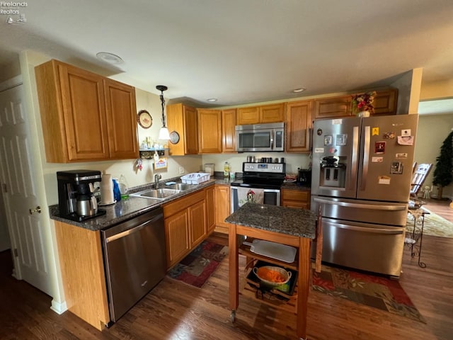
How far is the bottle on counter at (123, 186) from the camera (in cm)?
224.8
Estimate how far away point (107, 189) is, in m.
1.890
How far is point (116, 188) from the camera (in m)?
2.064
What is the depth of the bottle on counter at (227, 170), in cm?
371.5
